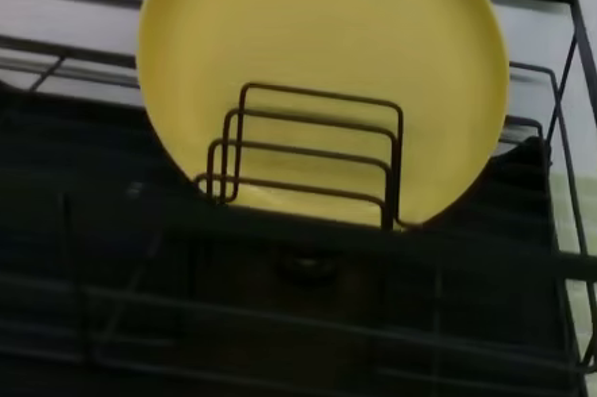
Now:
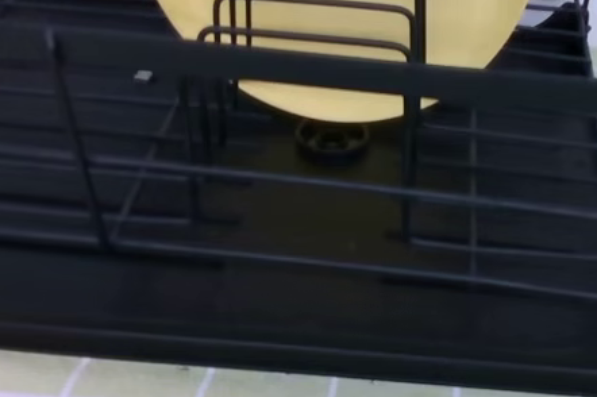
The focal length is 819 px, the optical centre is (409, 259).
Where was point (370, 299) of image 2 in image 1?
out of view
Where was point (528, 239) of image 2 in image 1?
[486, 368]
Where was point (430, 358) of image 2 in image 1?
out of view
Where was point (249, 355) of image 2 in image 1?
out of view
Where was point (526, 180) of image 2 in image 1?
[486, 308]
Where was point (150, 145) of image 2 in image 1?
[136, 260]
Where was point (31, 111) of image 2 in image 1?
[25, 222]
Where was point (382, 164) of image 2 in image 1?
[354, 287]
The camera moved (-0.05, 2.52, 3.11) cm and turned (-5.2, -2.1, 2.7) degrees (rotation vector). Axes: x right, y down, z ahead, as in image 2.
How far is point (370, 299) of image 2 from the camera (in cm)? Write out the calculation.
Same point in image 1: out of view, so can't triangulate
Estimated depth ≈ 35.8 cm
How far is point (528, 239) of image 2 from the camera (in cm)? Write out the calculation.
Same point in image 1: (486, 368)
Lens distortion: small
Corrected for the turn = (486, 368) rotated by (5.2, 2.1, -2.7) degrees = (519, 289)
Shift in y = 289 - 239 = 50 px
Pixels from centre = 289 - 259 = 30 px
Depth = (focal length × move down - pixels from centre × move ahead) / shift = (819 × 2.52 - 30 × 3.11) / 50 = (2063.88 - 93.3) / 50 = 1970.58 / 50 = 39.4 cm
